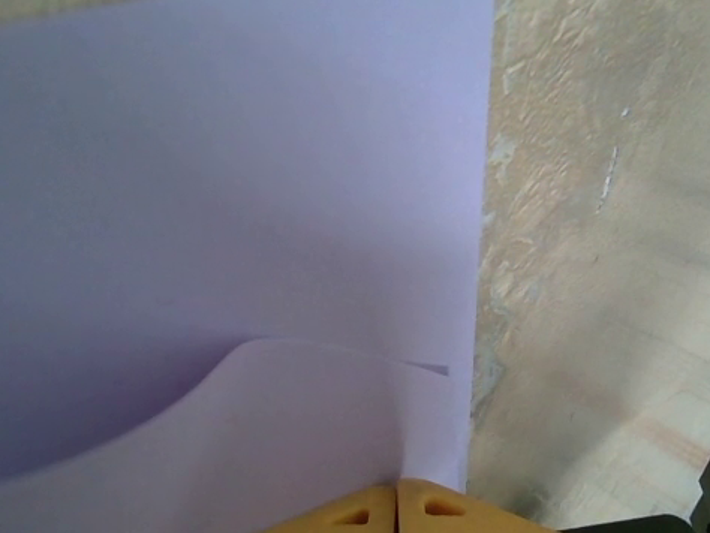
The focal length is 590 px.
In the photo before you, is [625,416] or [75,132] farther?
[625,416]

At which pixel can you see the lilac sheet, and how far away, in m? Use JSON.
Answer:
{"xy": [184, 192], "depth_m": 0.048}

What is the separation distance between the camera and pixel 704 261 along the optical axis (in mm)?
180

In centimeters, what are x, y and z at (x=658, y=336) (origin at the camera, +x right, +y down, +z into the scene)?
(9.4, 2.2, 17.5)

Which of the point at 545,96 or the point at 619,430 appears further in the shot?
the point at 619,430

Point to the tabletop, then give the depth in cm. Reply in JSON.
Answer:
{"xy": [662, 163], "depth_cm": 12.1}

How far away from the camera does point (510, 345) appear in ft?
0.34

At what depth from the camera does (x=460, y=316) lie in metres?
0.09

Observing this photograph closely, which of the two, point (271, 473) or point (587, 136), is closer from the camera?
point (271, 473)

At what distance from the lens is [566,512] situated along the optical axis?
0.606 ft

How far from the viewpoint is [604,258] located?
0.390ft

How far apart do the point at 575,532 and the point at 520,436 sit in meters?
0.03

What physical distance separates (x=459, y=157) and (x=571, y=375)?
82 mm

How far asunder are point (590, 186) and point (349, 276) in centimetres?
5.8

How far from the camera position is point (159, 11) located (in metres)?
0.04

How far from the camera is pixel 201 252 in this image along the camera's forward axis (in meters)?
0.05

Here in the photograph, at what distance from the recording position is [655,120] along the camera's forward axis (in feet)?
0.36

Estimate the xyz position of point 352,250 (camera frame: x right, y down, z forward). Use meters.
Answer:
(0.000, -0.002, 0.064)
